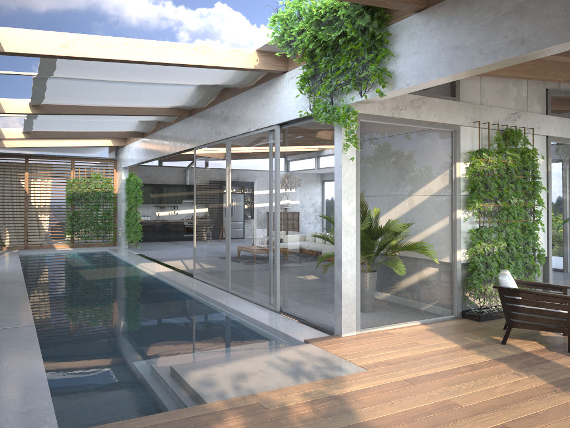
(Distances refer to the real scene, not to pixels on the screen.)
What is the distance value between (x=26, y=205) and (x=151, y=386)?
13.9m

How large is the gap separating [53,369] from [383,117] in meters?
4.61

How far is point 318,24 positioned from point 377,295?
327 cm

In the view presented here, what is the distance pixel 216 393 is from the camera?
410 centimetres

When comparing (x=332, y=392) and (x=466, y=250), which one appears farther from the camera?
(x=466, y=250)

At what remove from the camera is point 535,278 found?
7.78 m

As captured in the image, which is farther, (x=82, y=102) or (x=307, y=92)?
(x=82, y=102)

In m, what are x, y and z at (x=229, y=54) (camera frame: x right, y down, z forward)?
(-0.72, -2.08, 6.45)

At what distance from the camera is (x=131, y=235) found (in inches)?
619

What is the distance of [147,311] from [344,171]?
378 cm

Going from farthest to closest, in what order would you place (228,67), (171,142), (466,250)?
(171,142) → (466,250) → (228,67)

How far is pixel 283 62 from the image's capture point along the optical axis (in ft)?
22.5

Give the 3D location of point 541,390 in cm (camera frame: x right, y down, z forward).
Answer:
(218, 150, 418)

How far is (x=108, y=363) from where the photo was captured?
510cm

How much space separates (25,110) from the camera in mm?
9015

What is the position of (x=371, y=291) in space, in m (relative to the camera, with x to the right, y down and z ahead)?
(1.07, 0.95, 6.10)

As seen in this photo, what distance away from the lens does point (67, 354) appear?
536cm

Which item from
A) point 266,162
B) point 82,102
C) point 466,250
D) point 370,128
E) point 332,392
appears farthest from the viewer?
point 82,102

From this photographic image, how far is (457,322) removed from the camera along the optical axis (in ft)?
21.4

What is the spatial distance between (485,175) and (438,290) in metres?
1.73

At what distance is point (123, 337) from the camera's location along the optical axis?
19.8 feet

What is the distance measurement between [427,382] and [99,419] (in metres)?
2.74

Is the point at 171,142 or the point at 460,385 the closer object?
the point at 460,385
